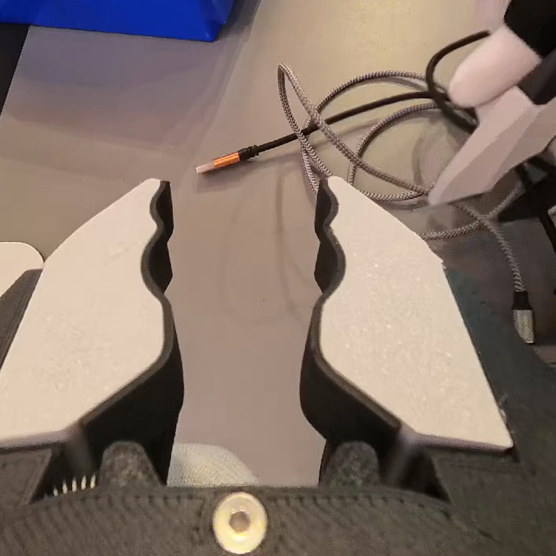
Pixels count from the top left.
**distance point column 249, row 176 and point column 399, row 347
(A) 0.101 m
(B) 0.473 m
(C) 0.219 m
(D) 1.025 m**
C

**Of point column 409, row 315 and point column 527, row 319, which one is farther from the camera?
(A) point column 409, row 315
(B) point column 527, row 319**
B

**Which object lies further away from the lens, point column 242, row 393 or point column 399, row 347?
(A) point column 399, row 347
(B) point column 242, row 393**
B

